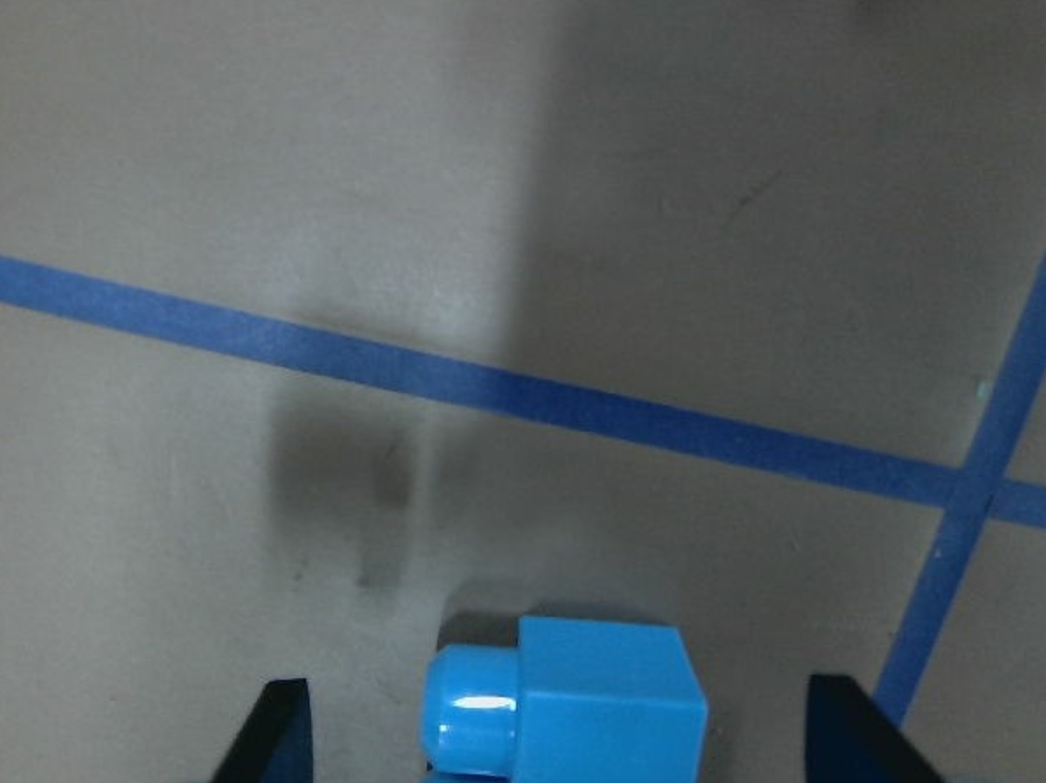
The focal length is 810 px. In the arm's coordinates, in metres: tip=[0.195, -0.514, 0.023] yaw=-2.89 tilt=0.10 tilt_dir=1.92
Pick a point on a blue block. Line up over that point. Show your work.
Blue block: pixel (590, 715)
Where the gripper would land: (559, 661)
Gap right in the image ≈ 0.006 m
Gap up in the image ≈ -0.009 m
Image right, in the arm's axes = (cos(yaw), sin(yaw)) = (cos(-2.89), sin(-2.89)) = (-0.969, -0.249)
Image up, in the arm's axes = (-sin(yaw), cos(yaw)) = (0.249, -0.969)
Move = gap right × image right + gap up × image up = 0.006 × (-0.969, -0.249) + (-0.009) × (0.249, -0.969) = (-0.008, 0.007) m
Target = tip + move = (0.195, -0.514) + (-0.008, 0.007) = (0.187, -0.507) m
Length of the move = √((-0.008)² + 0.007²) = 0.011 m
Lined up already (within 0.02 m)? 0.011 < 0.02, so yes
